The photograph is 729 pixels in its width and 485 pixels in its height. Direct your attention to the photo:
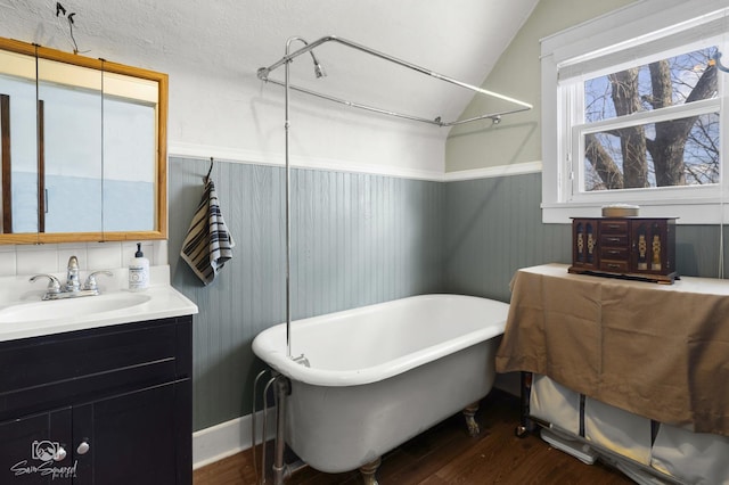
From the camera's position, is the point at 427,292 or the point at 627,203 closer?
the point at 627,203

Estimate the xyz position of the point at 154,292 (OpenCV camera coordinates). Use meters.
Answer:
(-0.90, 0.21, 1.63)

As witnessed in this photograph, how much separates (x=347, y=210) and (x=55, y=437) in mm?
1744

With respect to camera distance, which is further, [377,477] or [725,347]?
[377,477]

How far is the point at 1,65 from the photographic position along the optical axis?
1.37m

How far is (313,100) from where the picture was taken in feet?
7.34

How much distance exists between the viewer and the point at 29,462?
1106 mm

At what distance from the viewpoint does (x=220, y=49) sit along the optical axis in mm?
1793

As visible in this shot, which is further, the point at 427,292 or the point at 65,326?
the point at 427,292

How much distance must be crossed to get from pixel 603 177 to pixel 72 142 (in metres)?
2.73

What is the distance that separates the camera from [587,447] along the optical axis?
189 centimetres

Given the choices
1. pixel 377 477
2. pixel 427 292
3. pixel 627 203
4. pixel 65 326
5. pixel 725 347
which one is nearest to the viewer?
pixel 65 326

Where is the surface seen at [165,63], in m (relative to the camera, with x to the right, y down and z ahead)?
(-0.91, -0.82, 1.73)

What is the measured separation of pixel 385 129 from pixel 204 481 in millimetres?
2265

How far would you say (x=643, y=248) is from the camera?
1.74m

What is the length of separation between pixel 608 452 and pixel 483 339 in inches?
29.1

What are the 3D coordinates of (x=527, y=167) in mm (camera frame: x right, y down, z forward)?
(1072, -489, 2486)

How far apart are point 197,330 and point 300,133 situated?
121 centimetres

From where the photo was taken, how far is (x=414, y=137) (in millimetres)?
2818

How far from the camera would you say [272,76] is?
6.68 feet

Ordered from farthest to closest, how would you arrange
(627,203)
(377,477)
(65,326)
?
1. (627,203)
2. (377,477)
3. (65,326)

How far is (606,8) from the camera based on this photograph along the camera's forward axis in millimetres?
2100

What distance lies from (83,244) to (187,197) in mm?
458
